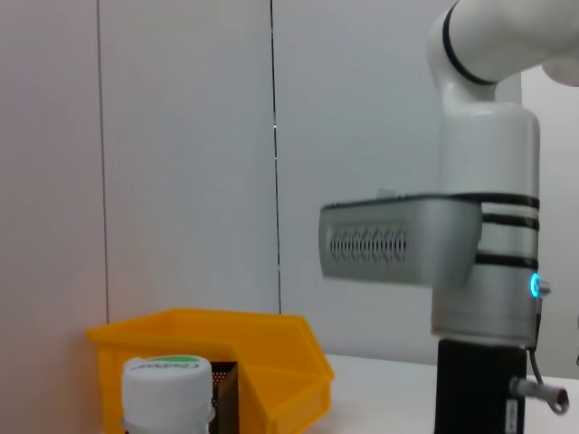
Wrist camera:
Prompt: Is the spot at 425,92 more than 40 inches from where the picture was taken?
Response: No.

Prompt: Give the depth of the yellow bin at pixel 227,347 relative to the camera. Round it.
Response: It's roughly 48 centimetres from the lens.

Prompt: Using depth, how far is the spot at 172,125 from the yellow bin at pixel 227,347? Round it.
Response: Straight line: 35 centimetres.

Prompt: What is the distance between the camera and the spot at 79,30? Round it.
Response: Approximately 59 centimetres.

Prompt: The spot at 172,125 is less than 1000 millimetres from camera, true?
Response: Yes.

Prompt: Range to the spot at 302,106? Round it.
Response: Close to 94 centimetres.

